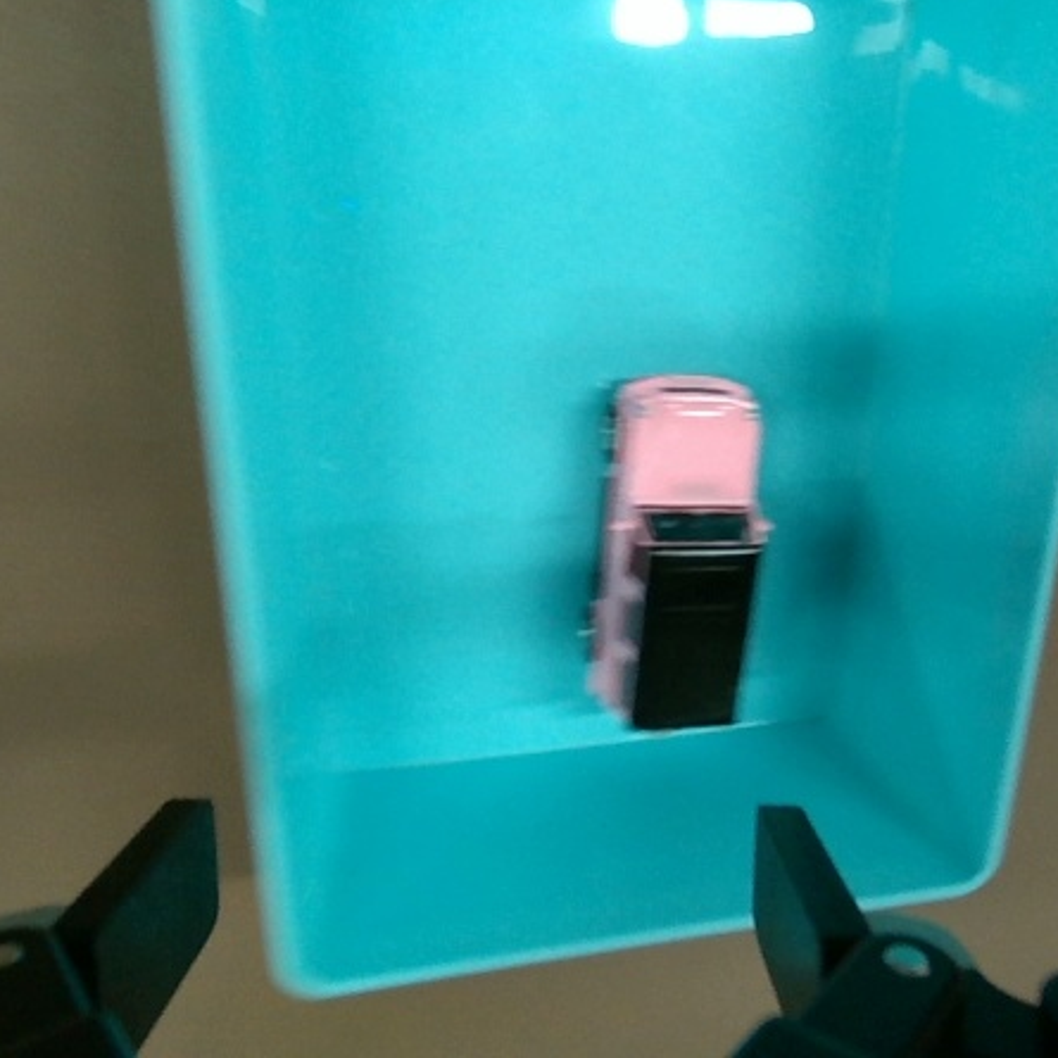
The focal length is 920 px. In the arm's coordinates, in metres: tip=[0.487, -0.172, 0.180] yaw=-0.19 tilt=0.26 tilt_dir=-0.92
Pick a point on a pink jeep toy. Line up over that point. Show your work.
Pink jeep toy: pixel (683, 529)
Where the gripper would land: (419, 513)
Offset right in the image ≈ 0.087 m
Offset up in the image ≈ 0.001 m
Image right, in the arm's axes = (cos(yaw), sin(yaw)) = (cos(-0.19), sin(-0.19)) = (0.982, -0.189)
Image up, in the arm's axes = (-sin(yaw), cos(yaw)) = (0.189, 0.982)
Move = offset right · image right + offset up · image up = 0.087 · (0.982, -0.189) + 0.001 · (0.189, 0.982) = (0.086, -0.015) m
Target = tip + move = (0.487, -0.172) + (0.086, -0.015) = (0.573, -0.187) m
Distance to move = √(0.086² + (-0.015)²) = 0.087 m
Lined up already (within 0.02 m)? 0.087 ≥ 0.02, so no
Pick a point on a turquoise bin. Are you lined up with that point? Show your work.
Turquoise bin: pixel (505, 167)
Where the gripper would land: (419, 513)
Offset right in the image ≈ 0.034 m
Offset up in the image ≈ 0.121 m
Image right, in the arm's axes = (cos(yaw), sin(yaw)) = (cos(-0.19), sin(-0.19)) = (0.982, -0.189)
Image up, in the arm's axes = (-sin(yaw), cos(yaw)) = (0.189, 0.982)
Move = offset right · image right + offset up · image up = 0.034 · (0.982, -0.189) + 0.121 · (0.189, 0.982) = (0.056, 0.112) m
Target = tip + move = (0.487, -0.172) + (0.056, 0.112) = (0.543, -0.060) m
Distance to move = √(0.056² + 0.112²) = 0.125 m
Lined up (within 0.02 m)? 0.125 ≥ 0.02, so no
